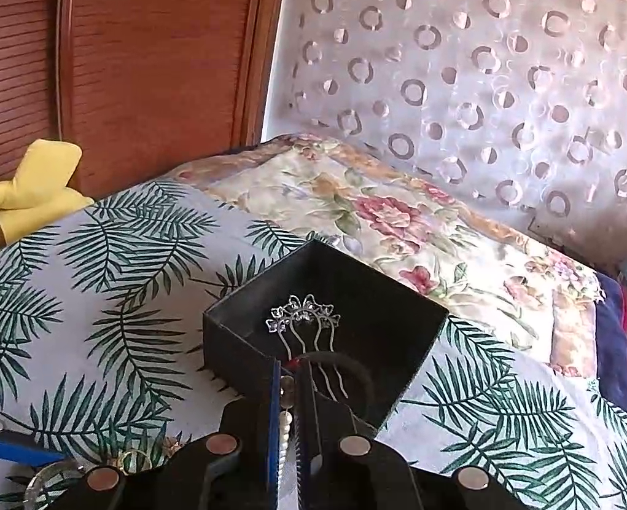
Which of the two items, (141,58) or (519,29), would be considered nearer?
(141,58)

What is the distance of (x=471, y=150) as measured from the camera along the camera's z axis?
185.9cm

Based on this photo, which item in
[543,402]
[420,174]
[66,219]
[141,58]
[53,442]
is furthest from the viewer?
[420,174]

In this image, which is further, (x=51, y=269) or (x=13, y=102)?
(x=13, y=102)

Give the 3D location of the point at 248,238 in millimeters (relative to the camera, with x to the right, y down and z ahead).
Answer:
(-70, -18, 402)

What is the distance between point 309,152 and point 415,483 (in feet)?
4.431

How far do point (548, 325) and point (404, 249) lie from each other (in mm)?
450

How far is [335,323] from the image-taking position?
310 mm

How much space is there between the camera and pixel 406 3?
5.413 ft

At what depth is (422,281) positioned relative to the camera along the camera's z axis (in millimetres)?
889

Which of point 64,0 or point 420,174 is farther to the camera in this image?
point 420,174

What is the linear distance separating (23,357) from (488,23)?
2.112m

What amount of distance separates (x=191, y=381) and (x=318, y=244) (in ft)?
0.486

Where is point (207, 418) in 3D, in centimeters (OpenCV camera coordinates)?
(-6.9, 10.7, 22.5)

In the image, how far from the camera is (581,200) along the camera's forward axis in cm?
162.7

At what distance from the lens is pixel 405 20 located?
170.1 centimetres

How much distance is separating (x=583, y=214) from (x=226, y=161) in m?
1.796

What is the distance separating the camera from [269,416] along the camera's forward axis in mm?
86

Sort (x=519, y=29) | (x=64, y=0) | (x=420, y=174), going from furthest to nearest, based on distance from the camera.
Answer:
1. (x=420, y=174)
2. (x=519, y=29)
3. (x=64, y=0)

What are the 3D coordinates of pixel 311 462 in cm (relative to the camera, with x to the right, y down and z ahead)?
(0.0, 4.5, 7.3)

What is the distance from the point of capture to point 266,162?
3.888ft

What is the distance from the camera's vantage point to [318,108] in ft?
7.132

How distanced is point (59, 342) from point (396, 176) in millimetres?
1297
